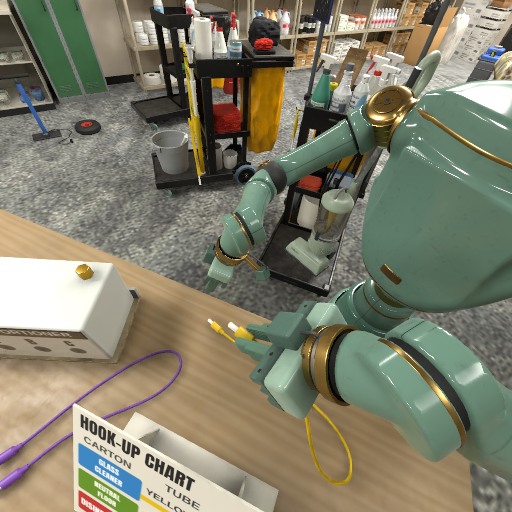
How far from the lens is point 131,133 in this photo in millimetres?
2915

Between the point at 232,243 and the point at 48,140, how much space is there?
3.288 m

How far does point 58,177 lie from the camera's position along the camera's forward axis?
2.340m

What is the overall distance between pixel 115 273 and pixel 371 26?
6544mm

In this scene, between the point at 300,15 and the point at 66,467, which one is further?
the point at 300,15

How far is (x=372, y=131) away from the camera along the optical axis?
606mm

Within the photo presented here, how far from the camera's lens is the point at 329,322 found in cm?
27.3

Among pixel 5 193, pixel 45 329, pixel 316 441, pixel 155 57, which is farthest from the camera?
pixel 155 57

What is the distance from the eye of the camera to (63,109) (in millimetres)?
3181

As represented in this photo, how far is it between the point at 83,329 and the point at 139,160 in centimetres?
253.2

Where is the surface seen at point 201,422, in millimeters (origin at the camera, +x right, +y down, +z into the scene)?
(-106, 325, 512)

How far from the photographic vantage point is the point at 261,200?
56.4cm

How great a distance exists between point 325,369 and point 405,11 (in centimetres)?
737.2

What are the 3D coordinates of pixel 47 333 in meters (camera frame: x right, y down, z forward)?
(-0.367, 0.136, 0.461)

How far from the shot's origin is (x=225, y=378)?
0.565m

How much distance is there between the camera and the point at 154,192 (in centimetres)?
229.0

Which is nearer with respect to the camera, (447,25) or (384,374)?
(384,374)

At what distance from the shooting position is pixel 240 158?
2447 mm

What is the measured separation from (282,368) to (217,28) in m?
1.999

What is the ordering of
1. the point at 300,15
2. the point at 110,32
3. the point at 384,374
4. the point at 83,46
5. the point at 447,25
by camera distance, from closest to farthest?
the point at 384,374 < the point at 83,46 < the point at 110,32 < the point at 300,15 < the point at 447,25

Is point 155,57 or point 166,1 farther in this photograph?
point 155,57

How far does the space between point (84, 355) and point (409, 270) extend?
0.751m

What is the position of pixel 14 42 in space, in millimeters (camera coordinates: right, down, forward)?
(-2775, -2453, 3010)
